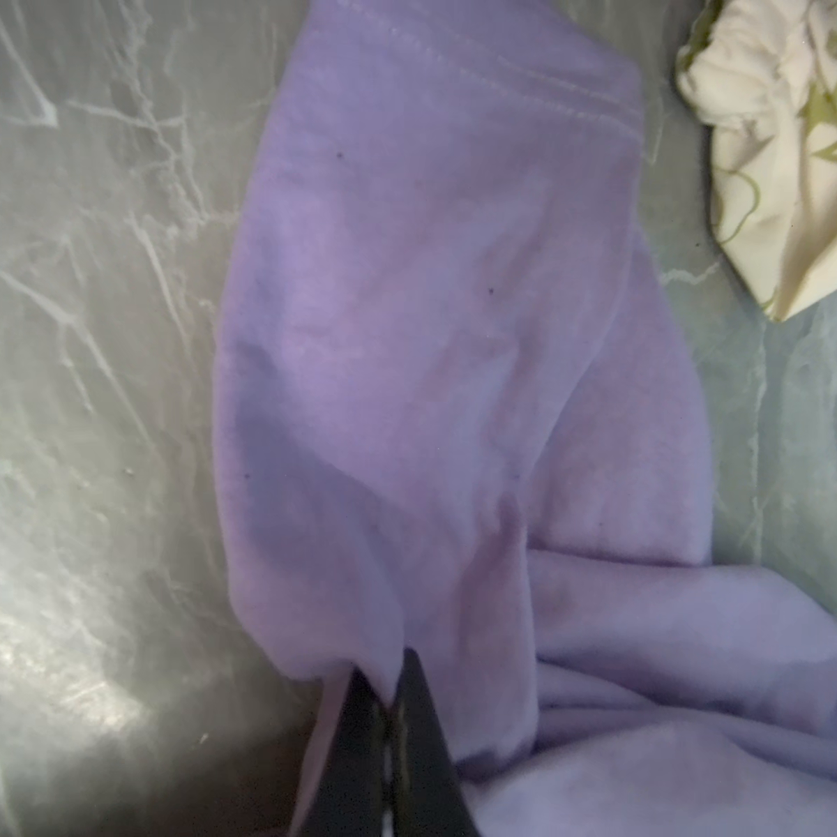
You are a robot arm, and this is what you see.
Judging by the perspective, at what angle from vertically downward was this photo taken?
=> 25 degrees.
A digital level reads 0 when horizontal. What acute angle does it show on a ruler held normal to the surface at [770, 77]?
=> 70 degrees.
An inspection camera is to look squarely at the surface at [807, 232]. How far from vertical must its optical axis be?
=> 40 degrees.
